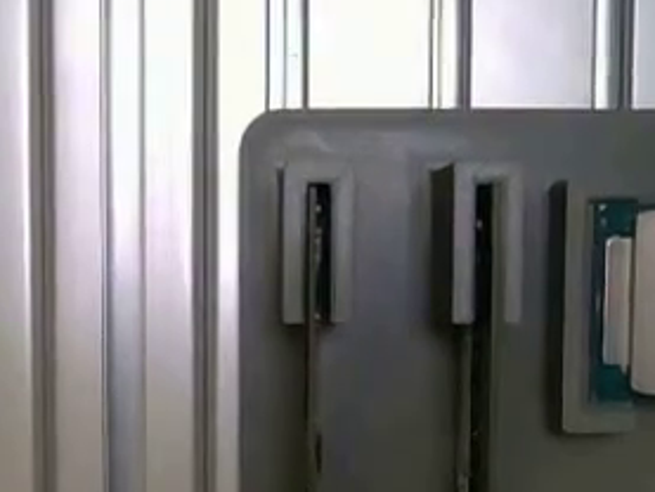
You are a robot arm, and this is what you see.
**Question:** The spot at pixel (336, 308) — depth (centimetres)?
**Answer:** 20.1

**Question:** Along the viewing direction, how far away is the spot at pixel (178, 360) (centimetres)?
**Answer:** 22.9

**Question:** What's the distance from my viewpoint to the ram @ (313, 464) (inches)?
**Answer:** 8.6

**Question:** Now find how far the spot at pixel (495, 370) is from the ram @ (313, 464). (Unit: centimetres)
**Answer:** 4.8

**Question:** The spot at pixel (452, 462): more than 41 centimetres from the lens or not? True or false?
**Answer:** false

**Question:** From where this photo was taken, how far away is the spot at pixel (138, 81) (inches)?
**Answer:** 9.1

